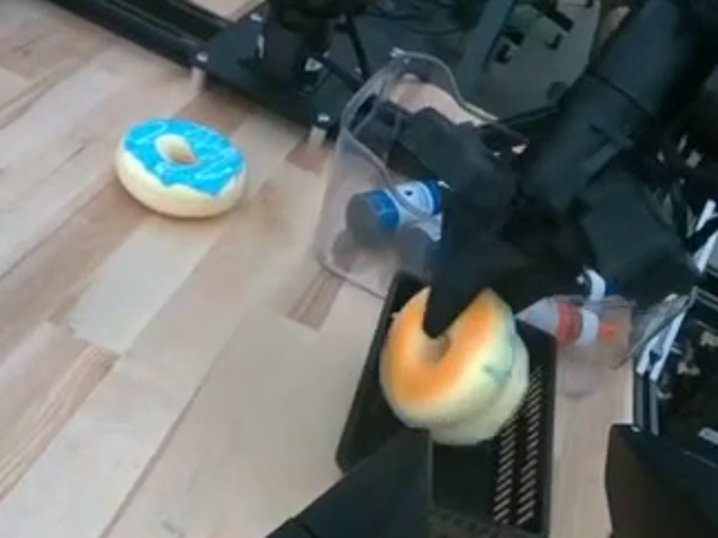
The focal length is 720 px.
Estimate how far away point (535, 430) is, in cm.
41.7
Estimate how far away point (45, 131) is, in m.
0.481
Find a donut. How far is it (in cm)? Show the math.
Location: (180, 164)
Endpoints: (116, 167), (244, 167)
Apparent span = 244 − 116 = 128 px
Real span ≈ 8.1 cm
Distance from the camera = focal length × real span / apparent span = 720 × 8.1 / 128 = 45.6 cm
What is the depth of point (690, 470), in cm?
8.7
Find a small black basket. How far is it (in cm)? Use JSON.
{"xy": [486, 472], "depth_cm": 42.3}
